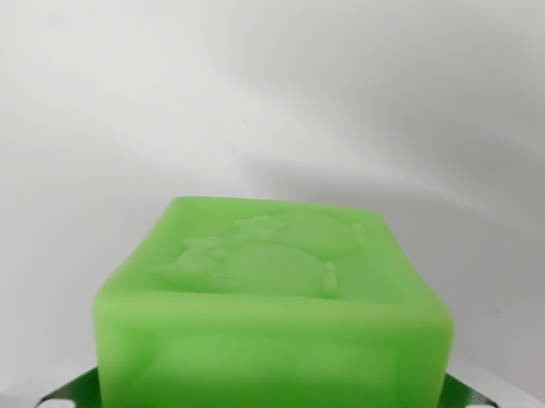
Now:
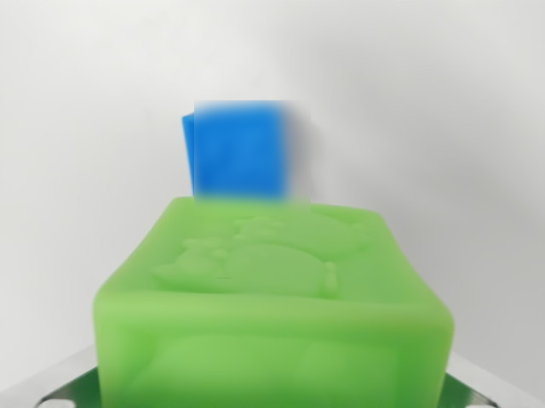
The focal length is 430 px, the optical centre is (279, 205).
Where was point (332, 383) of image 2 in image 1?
moved
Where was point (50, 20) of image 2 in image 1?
out of view
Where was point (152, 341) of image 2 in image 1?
moved
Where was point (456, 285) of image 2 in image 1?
[291, 157]
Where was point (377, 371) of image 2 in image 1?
moved
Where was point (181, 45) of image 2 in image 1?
out of view
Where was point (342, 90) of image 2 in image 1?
out of view
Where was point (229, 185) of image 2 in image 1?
out of view
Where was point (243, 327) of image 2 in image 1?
moved
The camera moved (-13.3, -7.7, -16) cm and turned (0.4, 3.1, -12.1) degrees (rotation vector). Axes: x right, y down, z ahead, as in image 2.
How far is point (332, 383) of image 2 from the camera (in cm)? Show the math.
In image 1: it moved, so can't triangulate
Estimated depth ~ 7.2 cm
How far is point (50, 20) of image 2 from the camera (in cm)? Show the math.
In image 1: out of view, so can't triangulate
Estimated depth ~ 27.4 cm
